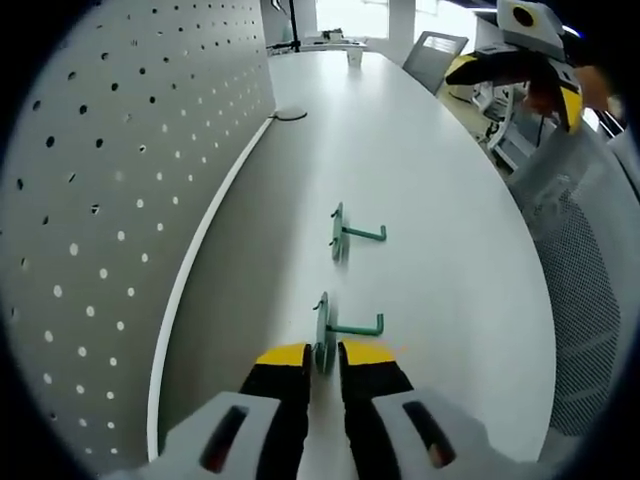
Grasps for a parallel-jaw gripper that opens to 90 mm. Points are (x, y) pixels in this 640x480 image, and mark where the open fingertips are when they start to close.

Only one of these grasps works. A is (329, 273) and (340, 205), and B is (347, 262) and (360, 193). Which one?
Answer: A

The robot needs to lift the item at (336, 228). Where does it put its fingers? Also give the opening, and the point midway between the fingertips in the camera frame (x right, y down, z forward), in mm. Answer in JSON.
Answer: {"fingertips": [[330, 278], [345, 202]], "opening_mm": 71, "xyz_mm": [12, -7, 162]}

